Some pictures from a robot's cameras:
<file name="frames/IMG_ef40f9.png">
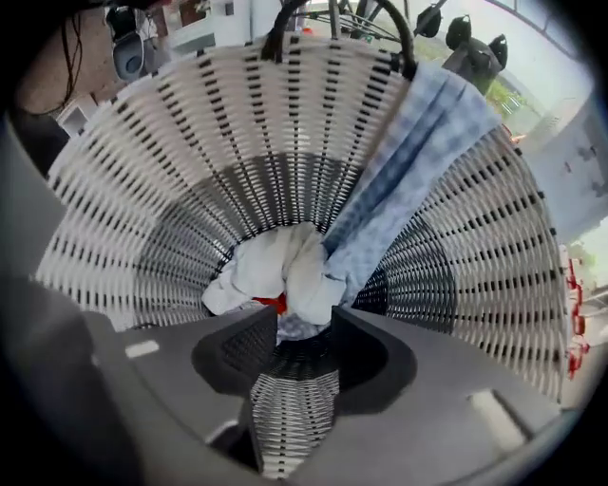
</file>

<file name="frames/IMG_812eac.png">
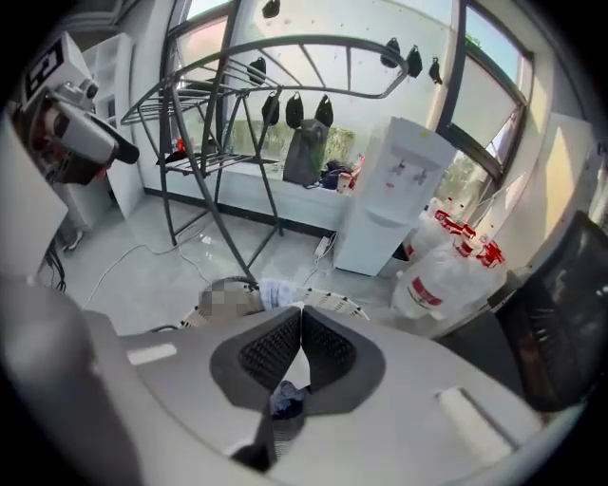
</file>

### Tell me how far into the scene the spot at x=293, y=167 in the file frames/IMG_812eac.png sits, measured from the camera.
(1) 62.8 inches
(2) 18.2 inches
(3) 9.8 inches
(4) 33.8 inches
(4) 33.8 inches

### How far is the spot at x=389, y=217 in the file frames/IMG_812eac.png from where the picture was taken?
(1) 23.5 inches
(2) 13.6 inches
(1) 23.5 inches

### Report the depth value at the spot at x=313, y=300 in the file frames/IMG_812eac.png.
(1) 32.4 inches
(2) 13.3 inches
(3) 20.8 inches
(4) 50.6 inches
(2) 13.3 inches

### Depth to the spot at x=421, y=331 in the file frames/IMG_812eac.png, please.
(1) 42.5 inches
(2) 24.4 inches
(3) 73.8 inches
(2) 24.4 inches

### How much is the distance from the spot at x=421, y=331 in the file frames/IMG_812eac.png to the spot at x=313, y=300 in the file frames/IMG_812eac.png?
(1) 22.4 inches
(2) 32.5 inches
(2) 32.5 inches

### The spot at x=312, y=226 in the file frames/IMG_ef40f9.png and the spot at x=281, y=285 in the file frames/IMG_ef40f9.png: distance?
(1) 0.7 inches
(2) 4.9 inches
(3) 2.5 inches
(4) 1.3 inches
(2) 4.9 inches

